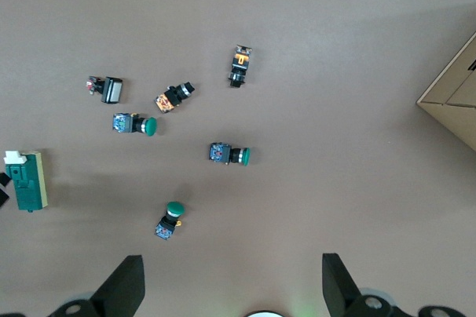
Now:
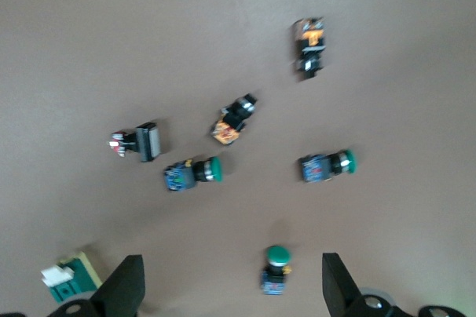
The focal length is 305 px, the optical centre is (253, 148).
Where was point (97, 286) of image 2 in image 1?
[40, 182]
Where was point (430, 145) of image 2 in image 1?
[314, 170]
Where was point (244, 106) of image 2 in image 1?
[183, 89]
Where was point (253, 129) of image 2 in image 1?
[187, 108]
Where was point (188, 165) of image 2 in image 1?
[131, 115]
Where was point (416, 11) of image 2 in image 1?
[325, 68]
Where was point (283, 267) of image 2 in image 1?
[177, 220]
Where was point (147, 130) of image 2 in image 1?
[112, 81]
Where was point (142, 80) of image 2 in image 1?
[123, 48]
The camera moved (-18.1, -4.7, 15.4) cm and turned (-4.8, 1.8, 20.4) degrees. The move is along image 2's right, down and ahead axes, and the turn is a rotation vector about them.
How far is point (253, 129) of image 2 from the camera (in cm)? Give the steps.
Same point in image 1: (187, 108)
Lens distortion: small
With the camera's turn undone = (187, 108) rotated by (4.8, -1.8, -20.4) degrees = (162, 110)
Parallax in x = 162 - 253 = -91 px
Pixels from centre = 162 - 253 = -91 px
Depth = (focal length · move right - pixels from centre · move ahead) / parallax = (305 · (-18.1) - (-91) · 15.4) / (-91) = (-5520.5 - (-1401.4)) / (-91) = -4119.1 / (-91) = 45.3 cm
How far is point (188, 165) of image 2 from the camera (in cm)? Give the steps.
Same point in image 1: (131, 115)
Lens distortion: small
With the camera's turn undone = (131, 115) rotated by (4.8, -1.8, -20.4) degrees = (111, 136)
Parallax in x = 111 - 188 = -77 px
Pixels from centre = 111 - 253 = -142 px
Depth = (focal length · move right - pixels from centre · move ahead) / parallax = (305 · (-18.1) - (-142) · 15.4) / (-77) = (-5520.5 - (-2186.8)) / (-77) = -3333.7 / (-77) = 43.3 cm
